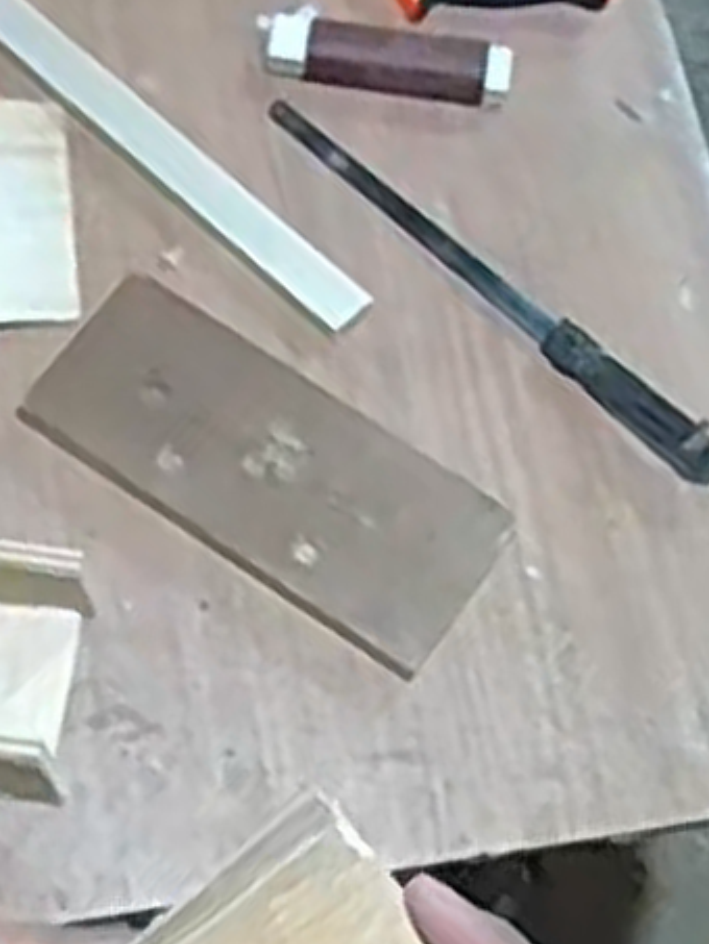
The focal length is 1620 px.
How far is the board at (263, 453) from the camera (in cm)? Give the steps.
Endpoints: (71, 339), (468, 602)
Physical size ≈ 23.0 cm
Size in the image = √((468 - 71)² + (602 - 339)²) = 476 px
Depth = focal length · physical size / size in the image = 1620 · 23.0 / 476 = 78.3 cm
